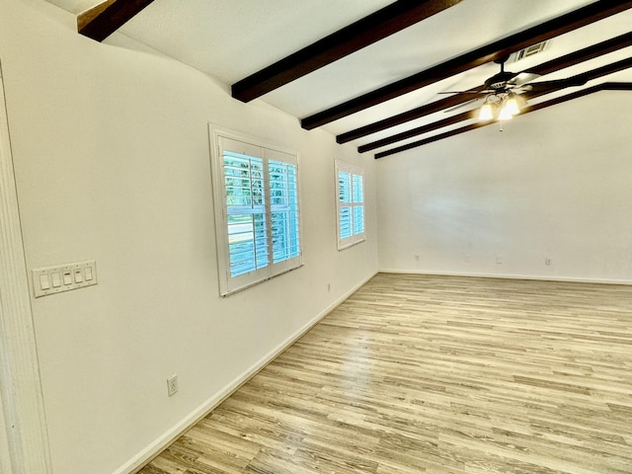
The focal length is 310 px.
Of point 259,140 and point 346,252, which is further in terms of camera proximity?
point 346,252

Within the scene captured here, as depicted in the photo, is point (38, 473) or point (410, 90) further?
point (410, 90)

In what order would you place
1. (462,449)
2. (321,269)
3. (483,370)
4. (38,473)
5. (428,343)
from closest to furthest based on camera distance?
(38,473)
(462,449)
(483,370)
(428,343)
(321,269)

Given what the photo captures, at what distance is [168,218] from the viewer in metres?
1.94

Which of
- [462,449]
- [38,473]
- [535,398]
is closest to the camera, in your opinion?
[38,473]

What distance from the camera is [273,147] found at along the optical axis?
9.64ft

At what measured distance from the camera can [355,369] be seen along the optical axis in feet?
9.00

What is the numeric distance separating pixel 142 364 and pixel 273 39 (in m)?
2.13

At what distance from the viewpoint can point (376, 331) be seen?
141 inches

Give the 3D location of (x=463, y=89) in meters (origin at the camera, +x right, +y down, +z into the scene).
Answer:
(1.86, -1.86, 3.92)

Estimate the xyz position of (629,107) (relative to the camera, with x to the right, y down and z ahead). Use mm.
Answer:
(4809, -1992, 4766)

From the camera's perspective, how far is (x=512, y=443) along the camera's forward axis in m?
1.82

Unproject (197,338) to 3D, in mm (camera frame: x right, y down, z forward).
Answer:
(-828, 704, 2162)

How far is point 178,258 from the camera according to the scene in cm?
201

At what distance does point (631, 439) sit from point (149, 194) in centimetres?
315

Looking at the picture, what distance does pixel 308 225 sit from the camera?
3.64 metres

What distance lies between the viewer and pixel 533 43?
8.73 ft

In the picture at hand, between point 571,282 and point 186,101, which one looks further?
point 571,282

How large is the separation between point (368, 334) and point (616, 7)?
3.46m

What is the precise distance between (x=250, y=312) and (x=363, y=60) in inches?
90.4

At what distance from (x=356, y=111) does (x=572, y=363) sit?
307 cm

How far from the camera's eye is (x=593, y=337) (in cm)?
318

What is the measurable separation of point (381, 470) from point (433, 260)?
508 cm
